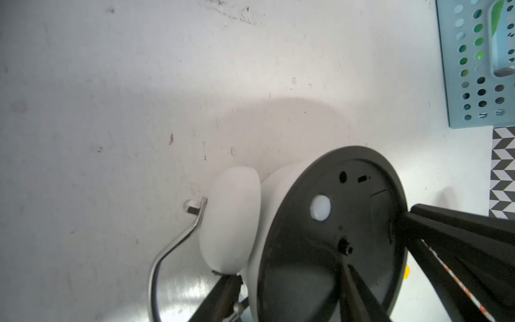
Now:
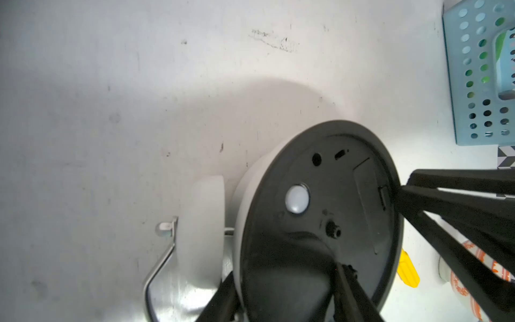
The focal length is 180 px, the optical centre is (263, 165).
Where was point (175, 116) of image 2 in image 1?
[105, 103]
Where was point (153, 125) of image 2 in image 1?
[75, 114]
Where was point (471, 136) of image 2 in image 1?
[465, 118]
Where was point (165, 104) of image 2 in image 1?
[90, 88]
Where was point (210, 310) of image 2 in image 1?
on the gripper
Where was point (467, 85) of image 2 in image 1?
[461, 62]
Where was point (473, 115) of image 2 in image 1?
[467, 95]
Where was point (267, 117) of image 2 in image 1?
[228, 101]
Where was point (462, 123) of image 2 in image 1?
[455, 104]
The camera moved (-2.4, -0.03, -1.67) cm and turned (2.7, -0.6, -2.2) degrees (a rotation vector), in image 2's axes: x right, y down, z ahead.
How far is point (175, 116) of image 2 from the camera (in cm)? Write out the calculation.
In image 1: (105, 103)
Lens distortion: small
With the camera's turn undone = (105, 103) rotated by (-2.7, 0.6, 2.2) degrees = (113, 107)
Shift in x = 113 - 175 = -62 px
Pixels from centre = 113 - 263 = -150 px
Depth = (focal length * move right - pixels from centre * move ahead) / shift = (180 * (-2.4) - (-150) * (-1.67)) / (-62) = (-432 - 250.5) / (-62) = -682.5 / (-62) = 11.0 cm
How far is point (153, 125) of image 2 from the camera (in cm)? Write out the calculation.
In image 1: (75, 114)
Lens distortion: small
With the camera's turn undone = (75, 114) rotated by (-2.7, 0.6, 2.2) degrees = (83, 117)
Shift in x = 83 - 153 = -70 px
Pixels from centre = 83 - 263 = -180 px
Depth = (focal length * move right - pixels from centre * move ahead) / shift = (180 * (-2.4) - (-180) * (-1.67)) / (-70) = (-432 - 300.6) / (-70) = -732.6 / (-70) = 10.5 cm
